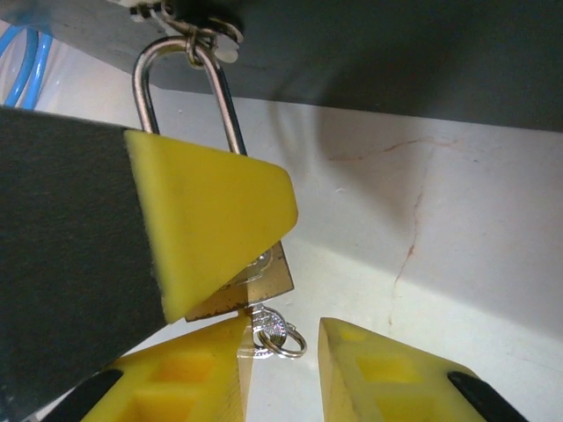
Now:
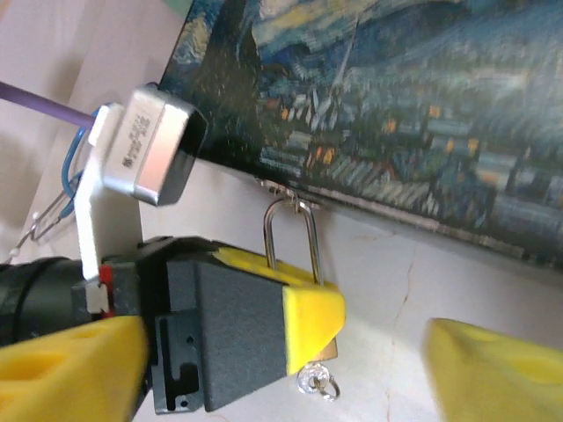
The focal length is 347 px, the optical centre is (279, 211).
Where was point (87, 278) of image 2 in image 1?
out of view
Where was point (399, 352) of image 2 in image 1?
[400, 334]
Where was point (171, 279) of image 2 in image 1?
out of view
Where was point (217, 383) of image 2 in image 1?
out of view
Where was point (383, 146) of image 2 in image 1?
out of view
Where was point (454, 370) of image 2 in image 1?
on the gripper
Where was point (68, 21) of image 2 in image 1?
out of view
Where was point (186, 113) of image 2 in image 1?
out of view
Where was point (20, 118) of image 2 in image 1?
out of view
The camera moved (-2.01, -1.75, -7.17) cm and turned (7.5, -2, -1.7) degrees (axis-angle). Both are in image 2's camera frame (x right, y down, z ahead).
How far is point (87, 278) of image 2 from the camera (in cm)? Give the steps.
Match in image 1: out of view, so can't triangulate
Depth by eye ≈ 12.8 cm
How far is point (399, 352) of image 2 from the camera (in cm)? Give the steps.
Match in image 1: (400, 334)
Lens distortion: small
With the camera's turn undone = (400, 334) rotated by (-7.5, 2, 1.7) degrees = (417, 394)
Shift in y = 394 − 352 = 42 px
Pixels from centre = 394 − 211 = 183 px
Depth = (focal length × move down − pixels from centre × move ahead) / shift = (347 × (-1.75) − 183 × (-7.17)) / 42 = (-607.25 − (-1312.11)) / 42 = 704.86 / 42 = 16.8 cm
